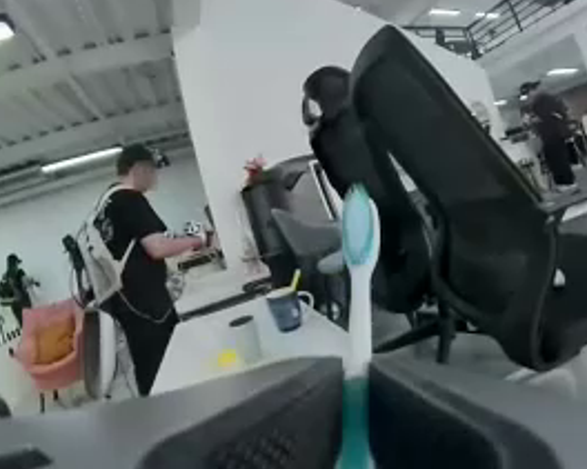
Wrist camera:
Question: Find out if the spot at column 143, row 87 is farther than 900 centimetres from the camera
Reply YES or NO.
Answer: NO.

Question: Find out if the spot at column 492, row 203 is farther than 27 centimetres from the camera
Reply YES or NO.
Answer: YES.

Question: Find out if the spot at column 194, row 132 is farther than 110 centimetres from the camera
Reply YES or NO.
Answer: YES.

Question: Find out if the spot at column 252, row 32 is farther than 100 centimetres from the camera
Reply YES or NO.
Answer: YES.

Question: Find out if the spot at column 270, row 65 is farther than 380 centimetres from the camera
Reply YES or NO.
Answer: NO.

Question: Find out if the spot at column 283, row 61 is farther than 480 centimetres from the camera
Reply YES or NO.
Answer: NO.

